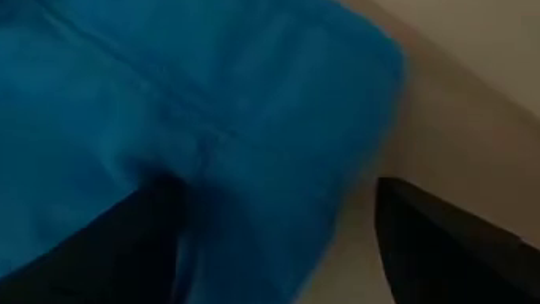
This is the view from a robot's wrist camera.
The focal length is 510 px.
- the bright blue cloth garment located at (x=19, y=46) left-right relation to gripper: left
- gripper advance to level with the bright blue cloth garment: 2 cm
